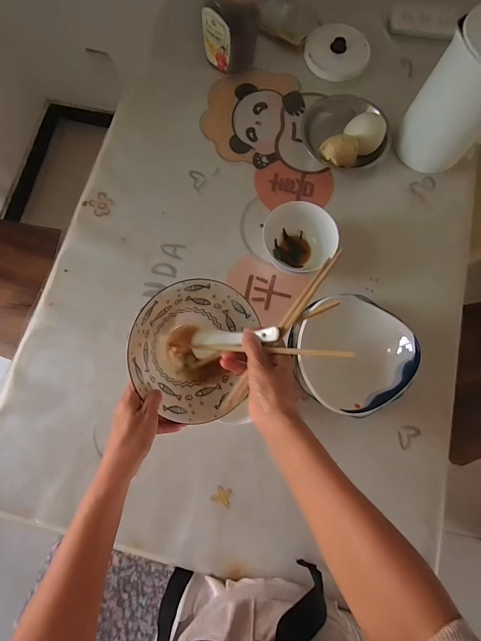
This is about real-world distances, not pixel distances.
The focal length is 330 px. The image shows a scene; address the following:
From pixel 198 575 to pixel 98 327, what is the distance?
459 mm

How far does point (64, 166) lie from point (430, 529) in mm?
1851

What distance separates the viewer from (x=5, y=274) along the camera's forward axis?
1.021m

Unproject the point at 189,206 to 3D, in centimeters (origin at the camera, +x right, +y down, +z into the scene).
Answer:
(-10.7, -23.8, 68.3)

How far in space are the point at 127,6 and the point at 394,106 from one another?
1143 millimetres

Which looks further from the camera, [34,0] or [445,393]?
[34,0]

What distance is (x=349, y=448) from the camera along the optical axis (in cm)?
59.0

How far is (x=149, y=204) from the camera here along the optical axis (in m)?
0.680

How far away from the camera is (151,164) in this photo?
699 mm

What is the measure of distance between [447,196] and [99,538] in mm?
854

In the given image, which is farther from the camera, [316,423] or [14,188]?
[14,188]

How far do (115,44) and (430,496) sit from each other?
1.762m

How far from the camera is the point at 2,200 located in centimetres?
132.7

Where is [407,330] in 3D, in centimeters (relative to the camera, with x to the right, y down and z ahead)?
(27.7, 1.7, 54.2)

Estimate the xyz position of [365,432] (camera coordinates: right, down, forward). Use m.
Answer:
(0.226, 0.203, 0.591)

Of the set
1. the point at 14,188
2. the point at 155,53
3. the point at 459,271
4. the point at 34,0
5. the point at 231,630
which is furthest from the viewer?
the point at 14,188

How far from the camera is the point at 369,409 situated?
0.530 m

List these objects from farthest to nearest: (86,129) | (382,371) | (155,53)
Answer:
1. (86,129)
2. (155,53)
3. (382,371)

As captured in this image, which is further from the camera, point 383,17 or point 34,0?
point 34,0

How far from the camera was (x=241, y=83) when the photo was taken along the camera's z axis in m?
0.750

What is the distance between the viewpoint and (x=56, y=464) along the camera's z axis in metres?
0.566

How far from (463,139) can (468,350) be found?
724mm

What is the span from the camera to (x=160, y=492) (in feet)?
1.860
